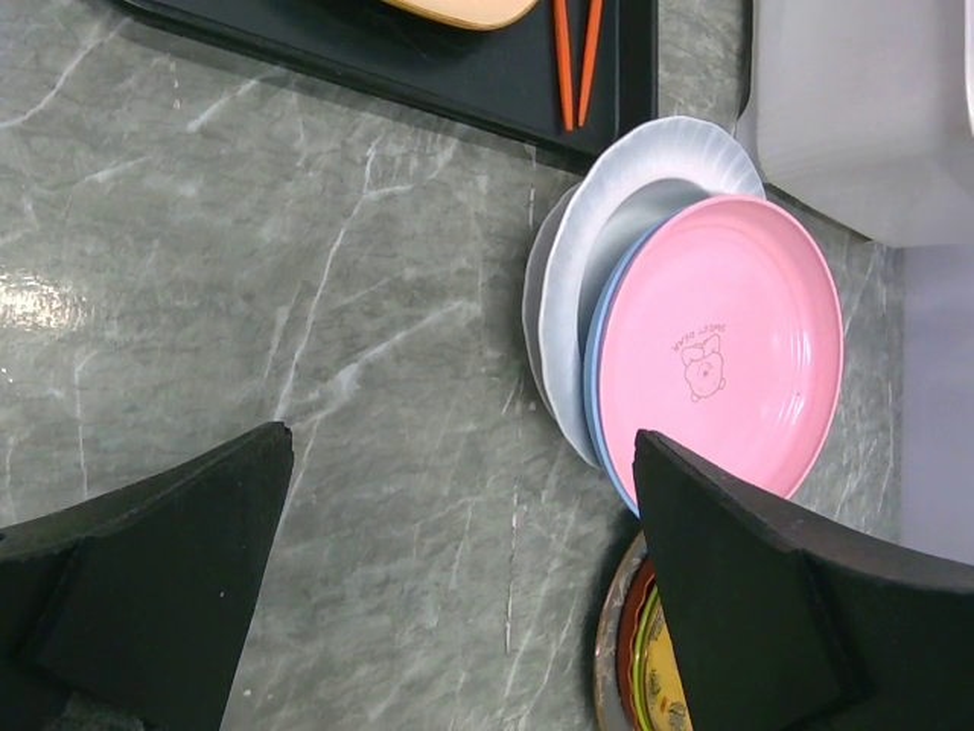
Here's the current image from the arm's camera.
<question>Cutting the print down the middle and keeping only the right piece, would you still have most of the pink plate at column 722, row 358? Return JSON.</question>
<answer>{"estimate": "yes"}</answer>
<question>Would the white plate at column 674, row 160 mostly fit inside a crop of the image's right half? Return JSON.</question>
<answer>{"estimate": "yes"}</answer>
